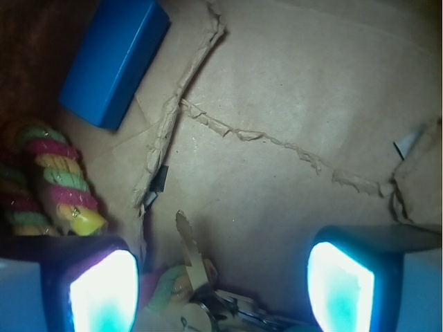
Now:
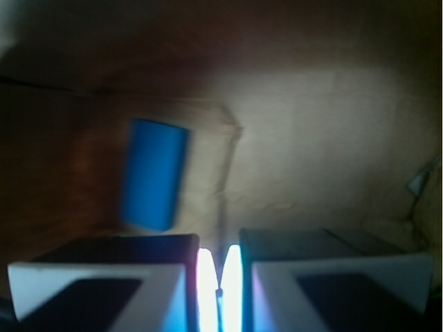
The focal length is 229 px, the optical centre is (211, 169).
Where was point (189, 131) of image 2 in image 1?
[170, 23]
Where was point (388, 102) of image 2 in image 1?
[395, 44]
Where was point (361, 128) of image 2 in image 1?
[360, 64]
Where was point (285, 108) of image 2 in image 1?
[283, 21]
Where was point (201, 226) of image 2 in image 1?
[148, 137]
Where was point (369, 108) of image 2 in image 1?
[374, 46]
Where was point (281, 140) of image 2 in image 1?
[268, 56]
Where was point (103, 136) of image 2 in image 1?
[70, 12]
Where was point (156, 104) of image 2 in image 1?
out of view
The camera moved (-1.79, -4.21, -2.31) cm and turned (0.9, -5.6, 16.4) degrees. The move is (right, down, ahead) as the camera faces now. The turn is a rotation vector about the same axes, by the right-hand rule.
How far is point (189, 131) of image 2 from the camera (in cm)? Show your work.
In image 1: (170, 23)
Lens distortion: too large to triangulate
Depth: about 13.9 cm
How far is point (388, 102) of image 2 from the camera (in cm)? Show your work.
In image 1: (395, 44)
Lens distortion: too large to triangulate
Depth: about 10.8 cm
